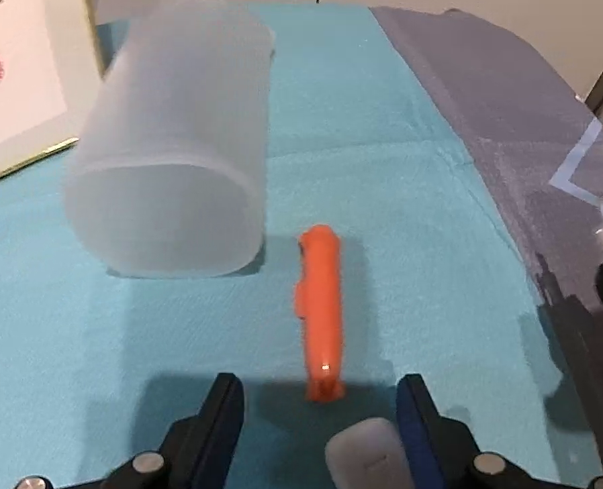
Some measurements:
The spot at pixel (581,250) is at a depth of 7.0 inches.
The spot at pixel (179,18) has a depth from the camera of 5.4 inches.
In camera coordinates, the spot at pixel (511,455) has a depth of 4.8 inches.
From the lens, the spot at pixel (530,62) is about 11.4 inches away.
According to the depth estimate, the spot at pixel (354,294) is 6.1 inches from the camera.
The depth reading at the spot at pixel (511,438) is 4.9 inches.
